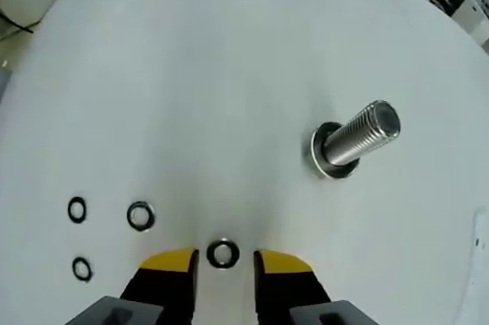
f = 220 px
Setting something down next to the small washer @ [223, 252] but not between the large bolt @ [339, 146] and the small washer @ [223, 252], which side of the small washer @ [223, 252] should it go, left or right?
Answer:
left
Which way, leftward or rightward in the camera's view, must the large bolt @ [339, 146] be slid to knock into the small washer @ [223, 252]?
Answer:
leftward
